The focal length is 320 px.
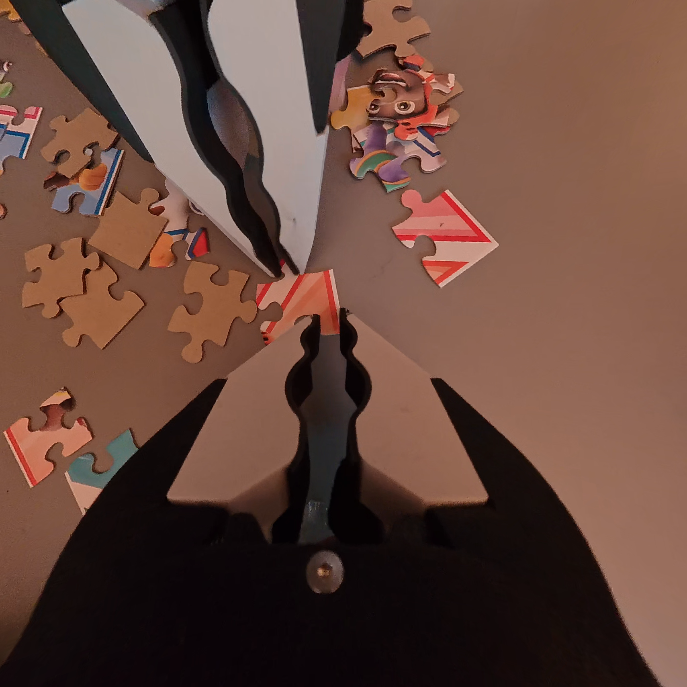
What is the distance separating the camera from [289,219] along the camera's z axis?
0.127 meters

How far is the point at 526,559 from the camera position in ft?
0.183

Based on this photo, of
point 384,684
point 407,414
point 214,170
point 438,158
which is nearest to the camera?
point 384,684

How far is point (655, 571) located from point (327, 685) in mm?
156

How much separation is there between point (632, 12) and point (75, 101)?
1.019 ft

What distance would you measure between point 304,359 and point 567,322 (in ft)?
0.391

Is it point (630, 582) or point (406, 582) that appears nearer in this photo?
point (406, 582)

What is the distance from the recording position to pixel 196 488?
6.3cm

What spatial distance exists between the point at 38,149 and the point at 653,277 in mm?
334

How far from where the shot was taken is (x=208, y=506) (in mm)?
61

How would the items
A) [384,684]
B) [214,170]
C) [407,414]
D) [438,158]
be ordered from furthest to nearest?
[438,158] > [214,170] > [407,414] > [384,684]

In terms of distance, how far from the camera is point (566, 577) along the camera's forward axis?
0.177ft

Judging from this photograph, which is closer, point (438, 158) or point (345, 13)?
point (345, 13)

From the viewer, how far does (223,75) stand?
0.094 m

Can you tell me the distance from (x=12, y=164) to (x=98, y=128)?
0.196 feet

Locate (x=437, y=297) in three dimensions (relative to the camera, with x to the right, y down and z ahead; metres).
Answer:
(0.043, -0.021, 0.154)

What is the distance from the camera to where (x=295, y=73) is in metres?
0.092

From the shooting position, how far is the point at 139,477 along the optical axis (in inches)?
2.55

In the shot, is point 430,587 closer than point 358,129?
Yes

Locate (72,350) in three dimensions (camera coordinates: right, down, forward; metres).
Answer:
(-0.144, 0.004, 0.165)

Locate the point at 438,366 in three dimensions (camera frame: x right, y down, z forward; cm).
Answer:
(4.2, 1.1, 14.8)

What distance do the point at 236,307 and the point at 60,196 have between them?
5.09 inches

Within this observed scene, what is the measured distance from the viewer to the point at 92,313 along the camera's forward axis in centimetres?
16.6
